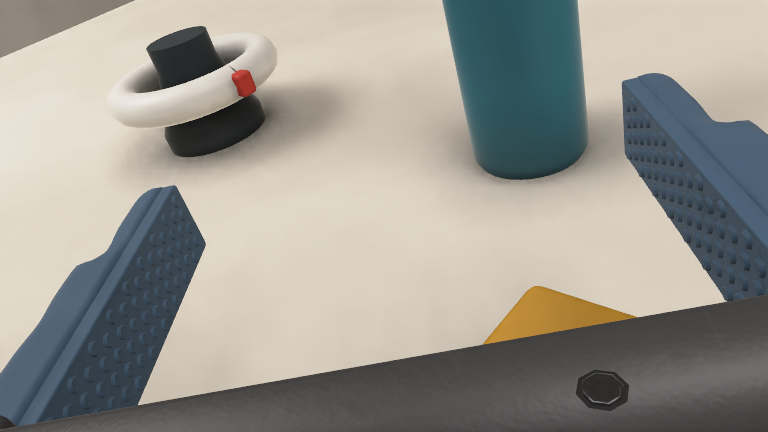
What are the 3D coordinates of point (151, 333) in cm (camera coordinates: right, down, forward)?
(-5.0, 2.5, 13.0)

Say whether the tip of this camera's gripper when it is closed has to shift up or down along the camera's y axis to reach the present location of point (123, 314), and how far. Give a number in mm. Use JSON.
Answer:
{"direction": "down", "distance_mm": 32}

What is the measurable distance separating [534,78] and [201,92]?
22.1 cm

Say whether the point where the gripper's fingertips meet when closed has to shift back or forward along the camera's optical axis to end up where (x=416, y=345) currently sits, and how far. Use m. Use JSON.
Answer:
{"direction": "forward", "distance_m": 0.078}

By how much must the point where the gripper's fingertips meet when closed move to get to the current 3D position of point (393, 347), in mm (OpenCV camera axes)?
(1, 62, 80)

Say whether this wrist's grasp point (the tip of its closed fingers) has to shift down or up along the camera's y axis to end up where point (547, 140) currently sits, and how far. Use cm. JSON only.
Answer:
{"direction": "up", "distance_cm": 2.4}

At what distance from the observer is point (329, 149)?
390 mm

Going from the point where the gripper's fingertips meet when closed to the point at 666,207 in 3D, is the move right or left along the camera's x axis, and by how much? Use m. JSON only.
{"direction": "right", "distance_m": 0.055}

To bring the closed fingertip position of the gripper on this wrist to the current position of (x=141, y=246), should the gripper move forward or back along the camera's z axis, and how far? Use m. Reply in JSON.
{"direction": "back", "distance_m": 0.019}

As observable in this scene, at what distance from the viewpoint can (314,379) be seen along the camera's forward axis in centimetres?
6.8

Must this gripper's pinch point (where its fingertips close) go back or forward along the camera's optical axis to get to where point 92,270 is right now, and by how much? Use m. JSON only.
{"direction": "back", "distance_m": 0.025}

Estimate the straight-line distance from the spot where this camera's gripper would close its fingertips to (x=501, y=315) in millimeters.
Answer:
103

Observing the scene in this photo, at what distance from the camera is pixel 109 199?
41.6 centimetres

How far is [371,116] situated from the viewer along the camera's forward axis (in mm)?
416

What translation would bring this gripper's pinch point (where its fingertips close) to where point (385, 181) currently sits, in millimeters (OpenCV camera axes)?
(-2, -7, 186)

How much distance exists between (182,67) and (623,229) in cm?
30.9

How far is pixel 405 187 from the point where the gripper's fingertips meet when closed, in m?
0.175

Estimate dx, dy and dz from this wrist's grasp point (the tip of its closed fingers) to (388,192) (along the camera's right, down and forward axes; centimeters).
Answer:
(-0.1, -0.1, 17.5)

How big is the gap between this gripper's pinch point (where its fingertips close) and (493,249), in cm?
12.4
